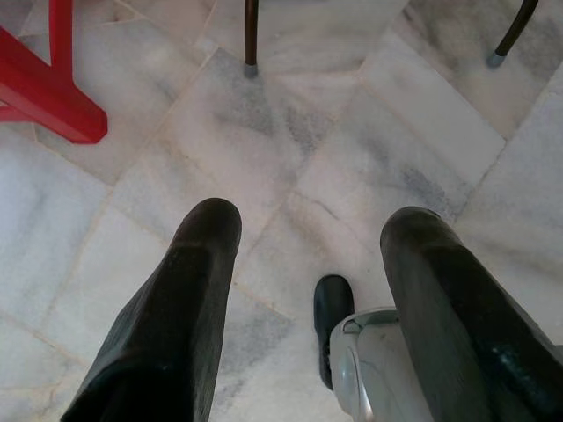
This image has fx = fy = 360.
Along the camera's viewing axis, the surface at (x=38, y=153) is 66.7 cm out.
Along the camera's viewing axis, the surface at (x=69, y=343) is 63.5 cm out.
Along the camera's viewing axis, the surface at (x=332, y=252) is 65.3 cm out.
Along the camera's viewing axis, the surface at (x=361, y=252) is 65.3 cm out.
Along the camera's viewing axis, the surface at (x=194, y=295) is 6.2 cm out.
